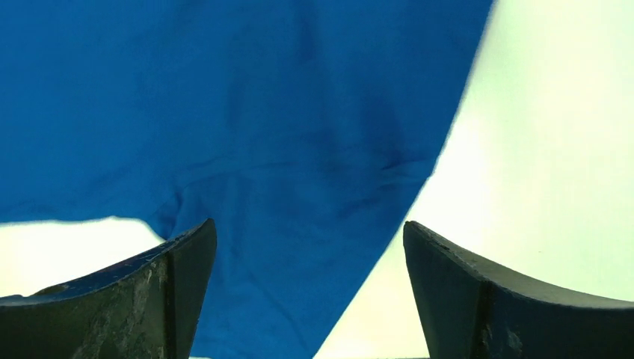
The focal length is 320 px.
The camera's distance to point (342, 333) is greater than its distance to point (432, 121) by 3.8cm.
The camera depth at point (448, 292) is 9.9cm.
Point (617, 240) lies at roughly 19.3cm from the camera.
Measured from the camera, point (358, 330) is 22.9cm away.
